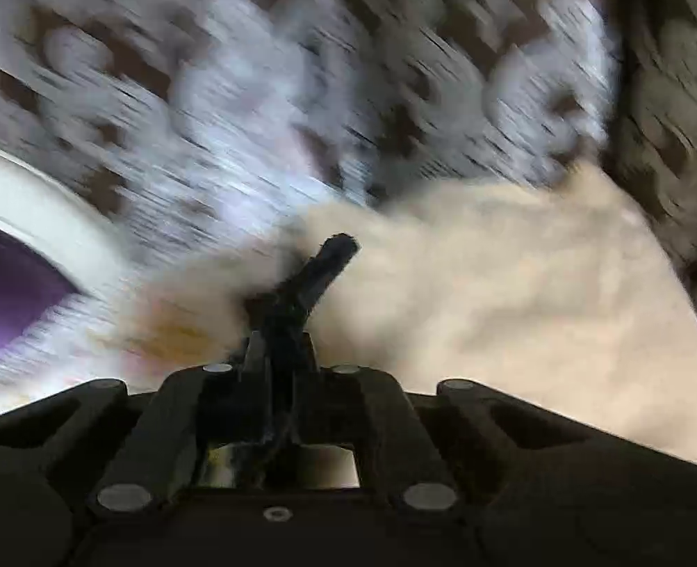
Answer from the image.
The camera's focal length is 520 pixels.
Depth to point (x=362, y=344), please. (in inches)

Roughly 8.2 inches from the viewpoint.

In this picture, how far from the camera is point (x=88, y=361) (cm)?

That's 27.9 centimeters.

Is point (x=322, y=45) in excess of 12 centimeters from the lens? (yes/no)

Yes.

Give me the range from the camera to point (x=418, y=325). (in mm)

206 millimeters.

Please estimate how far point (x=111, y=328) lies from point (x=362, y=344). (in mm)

The distance is about 174 millimeters.

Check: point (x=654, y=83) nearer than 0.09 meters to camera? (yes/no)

No.

